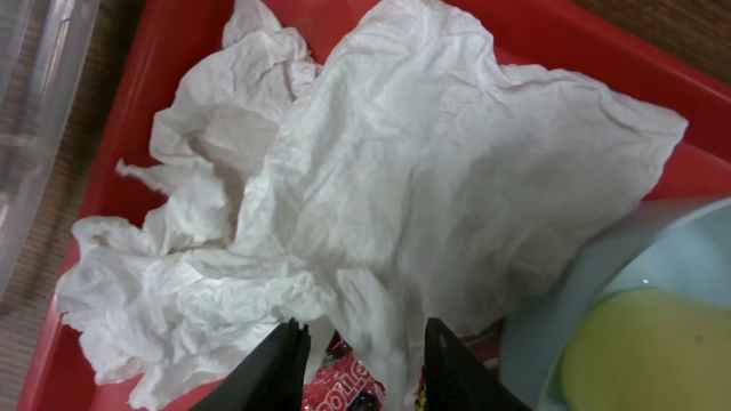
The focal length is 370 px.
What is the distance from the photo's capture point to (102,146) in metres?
0.100

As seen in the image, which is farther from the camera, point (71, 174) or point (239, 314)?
point (71, 174)

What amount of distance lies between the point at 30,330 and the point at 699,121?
23.7 cm

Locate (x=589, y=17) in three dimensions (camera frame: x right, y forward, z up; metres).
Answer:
(0.064, 0.106, 0.054)

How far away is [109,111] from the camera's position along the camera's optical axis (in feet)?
0.378

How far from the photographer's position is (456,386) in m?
0.063

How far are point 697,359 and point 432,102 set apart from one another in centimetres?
9.3

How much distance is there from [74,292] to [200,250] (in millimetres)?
33

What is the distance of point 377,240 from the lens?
0.320 feet

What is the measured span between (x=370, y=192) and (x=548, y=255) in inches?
2.07

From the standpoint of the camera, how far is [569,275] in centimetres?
9.9

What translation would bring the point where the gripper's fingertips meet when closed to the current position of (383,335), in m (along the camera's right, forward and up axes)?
(0.005, 0.000, 0.001)

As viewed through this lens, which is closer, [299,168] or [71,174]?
[299,168]

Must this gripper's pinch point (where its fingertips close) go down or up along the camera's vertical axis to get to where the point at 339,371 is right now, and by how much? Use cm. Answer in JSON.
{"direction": "down", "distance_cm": 2.4}

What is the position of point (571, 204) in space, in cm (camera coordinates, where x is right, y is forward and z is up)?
(5.7, 10.3, 0.0)

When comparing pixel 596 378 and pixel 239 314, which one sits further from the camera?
pixel 596 378

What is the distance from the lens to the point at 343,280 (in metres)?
0.095

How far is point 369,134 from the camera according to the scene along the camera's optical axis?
0.098 metres

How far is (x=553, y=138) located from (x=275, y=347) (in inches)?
3.50

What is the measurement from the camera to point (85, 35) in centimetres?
10.7

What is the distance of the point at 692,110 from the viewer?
4.77 inches

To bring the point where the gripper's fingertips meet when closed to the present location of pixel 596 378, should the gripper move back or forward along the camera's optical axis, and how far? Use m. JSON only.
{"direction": "forward", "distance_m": 0.018}

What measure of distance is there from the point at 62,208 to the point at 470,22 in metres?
0.137

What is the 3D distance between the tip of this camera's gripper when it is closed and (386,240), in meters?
0.026

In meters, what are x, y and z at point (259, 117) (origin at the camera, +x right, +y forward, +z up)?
(-0.029, 0.101, 0.024)
